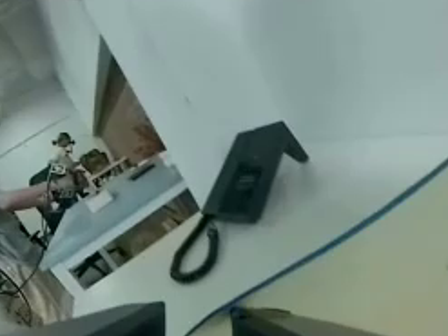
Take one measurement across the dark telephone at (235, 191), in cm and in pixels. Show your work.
Actual span: about 30.7 cm
Endpoints: (170, 269), (288, 129)
Span in pixels = sqrt((288 - 170)^2 + (269 - 129)^2) = 183 px
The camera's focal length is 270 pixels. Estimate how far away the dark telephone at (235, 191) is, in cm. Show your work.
Depth = focal length * actual span / span in pixels = 270 * 30.7 / 183 = 45.3 cm
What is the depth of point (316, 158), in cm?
50.3
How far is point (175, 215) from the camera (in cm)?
232.9
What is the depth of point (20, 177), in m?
4.500
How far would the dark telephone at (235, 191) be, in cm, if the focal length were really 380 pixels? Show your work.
Depth = focal length * actual span / span in pixels = 380 * 30.7 / 183 = 63.7 cm
